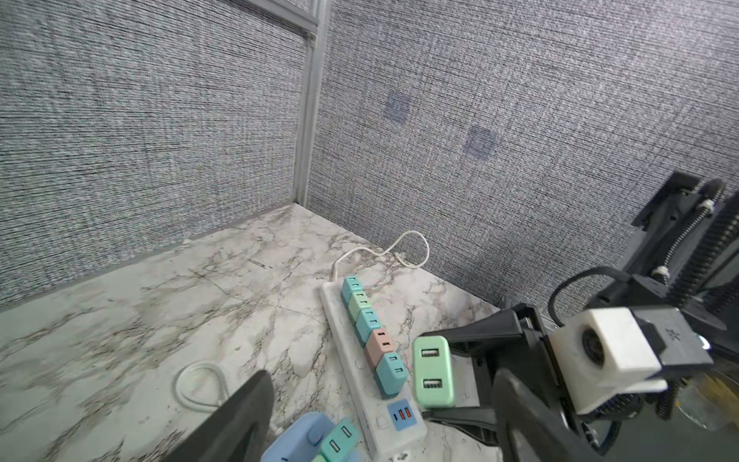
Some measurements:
axial distance tip to the long power strip seen at 373,420:
14 cm
wrist-cam gripper alignment to the long power strip seen at 373,420:
left by 1 cm; down by 27 cm
